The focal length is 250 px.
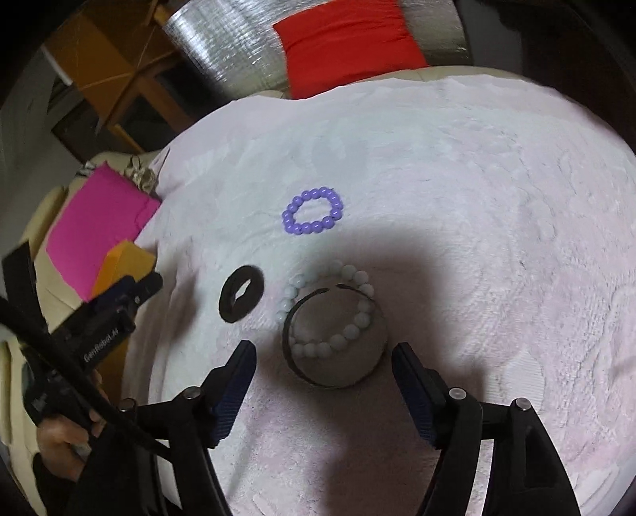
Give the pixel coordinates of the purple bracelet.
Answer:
(312, 210)

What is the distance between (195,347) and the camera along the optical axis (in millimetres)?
196

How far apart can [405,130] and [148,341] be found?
38.8 cm

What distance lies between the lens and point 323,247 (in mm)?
180

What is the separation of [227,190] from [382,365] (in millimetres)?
313

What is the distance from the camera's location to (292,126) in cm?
35.0

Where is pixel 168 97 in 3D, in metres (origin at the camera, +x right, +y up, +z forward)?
(-0.603, 0.718, 0.608)

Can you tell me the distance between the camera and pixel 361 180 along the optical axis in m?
0.200

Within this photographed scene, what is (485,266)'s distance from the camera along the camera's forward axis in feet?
0.412

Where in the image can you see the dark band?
(241,293)

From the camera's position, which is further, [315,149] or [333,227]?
[315,149]

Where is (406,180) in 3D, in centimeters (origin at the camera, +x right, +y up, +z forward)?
(6.9, 8.1, 18.0)

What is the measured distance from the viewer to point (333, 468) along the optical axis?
106 mm

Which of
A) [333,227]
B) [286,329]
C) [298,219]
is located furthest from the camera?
[298,219]

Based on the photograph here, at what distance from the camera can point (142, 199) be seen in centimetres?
52.5

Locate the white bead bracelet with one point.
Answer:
[350, 329]

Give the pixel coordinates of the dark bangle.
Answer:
(294, 357)

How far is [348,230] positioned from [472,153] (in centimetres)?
13.7

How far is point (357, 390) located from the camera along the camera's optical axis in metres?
0.124

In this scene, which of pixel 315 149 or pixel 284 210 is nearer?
pixel 284 210

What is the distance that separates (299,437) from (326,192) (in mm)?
189
